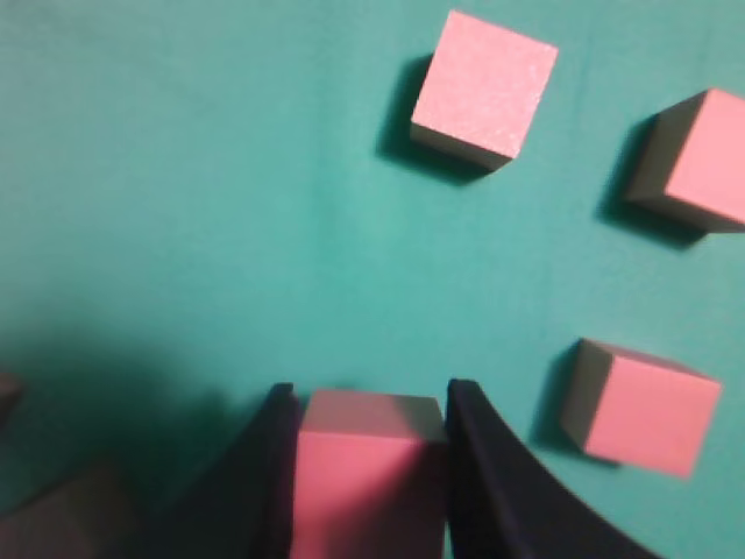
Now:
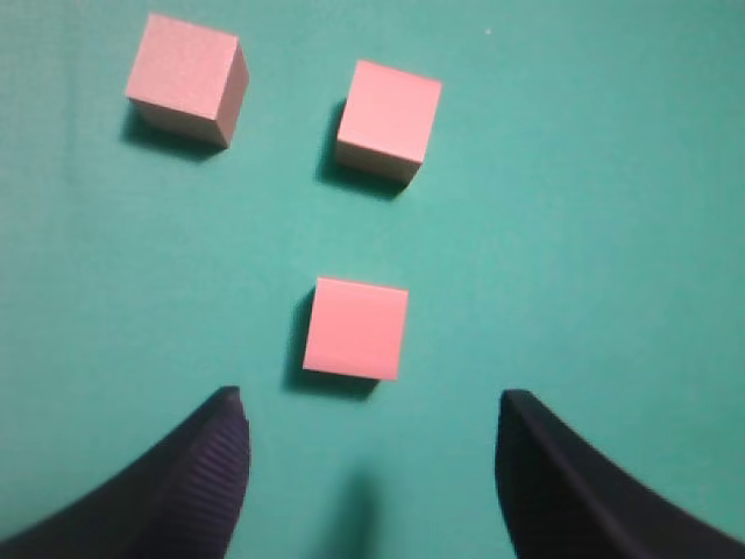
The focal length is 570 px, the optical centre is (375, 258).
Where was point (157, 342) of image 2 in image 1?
[402, 384]
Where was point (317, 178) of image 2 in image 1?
[597, 216]
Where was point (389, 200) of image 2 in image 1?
[681, 250]
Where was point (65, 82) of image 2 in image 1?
[319, 76]
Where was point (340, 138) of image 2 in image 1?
[667, 190]
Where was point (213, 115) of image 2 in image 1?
[510, 150]
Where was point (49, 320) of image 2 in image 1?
[295, 348]
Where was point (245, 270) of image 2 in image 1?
[502, 317]
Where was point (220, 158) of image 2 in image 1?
[486, 183]
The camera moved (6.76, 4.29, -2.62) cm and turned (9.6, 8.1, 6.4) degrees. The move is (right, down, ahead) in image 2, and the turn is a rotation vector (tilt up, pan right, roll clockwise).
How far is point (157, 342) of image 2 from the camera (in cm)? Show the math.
In image 1: (402, 384)
Lens distortion: small
Corrected for the turn = (402, 384) rotated by (-9.6, -8.1, -6.4) degrees = (341, 490)
Shift in x = 341 − 157 = 184 px
Pixels from centre = 341 − 375 = -34 px
Depth = (focal length × move right − pixels from centre × move ahead) ÷ shift = (570 × 6.76 − (-34) × (-2.62)) ÷ 184 = (3853.2 − 89.08) ÷ 184 = 3764.12 ÷ 184 = 20.5 cm
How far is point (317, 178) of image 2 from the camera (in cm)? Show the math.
In image 1: (597, 216)
Lens distortion: small
Corrected for the turn = (597, 216) rotated by (-9.6, -8.1, -6.4) degrees = (508, 292)
Shift in x = 508 − 317 = 191 px
Pixels from centre = 508 − 375 = 133 px
Depth = (focal length × move right − pixels from centre × move ahead) ÷ shift = (570 × 6.76 − 133 × (-2.62)) ÷ 191 = (3853.2 − (-348.46)) ÷ 191 = 4201.66 ÷ 191 = 22.0 cm
